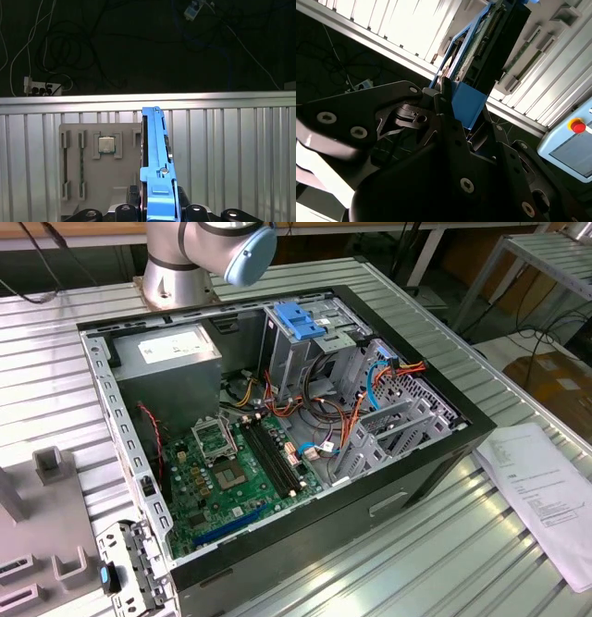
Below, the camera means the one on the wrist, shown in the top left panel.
More than 9 cm between the camera and the disk seen at (x=155, y=154)? Reply YES or NO.
=> YES.
More than 180 cm between the camera and the spot at (x=223, y=41)? Reply YES or NO.
=> NO.
More than 30 cm between the camera and the ribbed table seen at (x=237, y=159)? Reply YES or NO.
=> YES.
More than 210 cm between the camera and the spot at (x=149, y=63)? Reply YES or NO.
=> NO.
More than 300 cm between the camera and the spot at (x=269, y=67)? Reply YES or NO.
=> NO.
More than 180 cm between the camera and the spot at (x=266, y=7)? Reply YES or NO.
=> NO.
In this picture, how far from the camera is the spot at (x=84, y=150)? Roughly is fine. Answer in a sentence.
=> The distance between the lens and the spot at (x=84, y=150) is 43 cm.
what depth is the spot at (x=95, y=167) at
Roughly is fine. Answer in a sentence.
=> Along the camera's viewing axis, the spot at (x=95, y=167) is 43 cm out.
